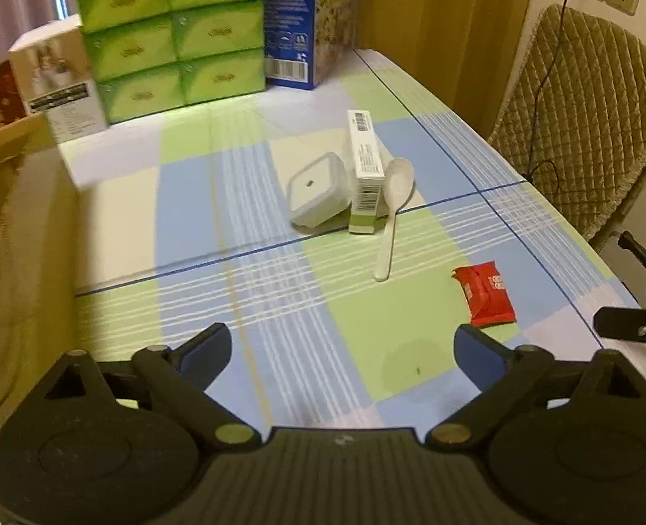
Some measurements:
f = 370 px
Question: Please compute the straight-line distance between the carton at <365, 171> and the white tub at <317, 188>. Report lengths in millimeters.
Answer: roughly 51 mm

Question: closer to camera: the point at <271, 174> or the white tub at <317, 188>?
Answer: the white tub at <317, 188>

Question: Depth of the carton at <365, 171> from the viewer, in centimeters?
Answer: roughly 31.8 cm

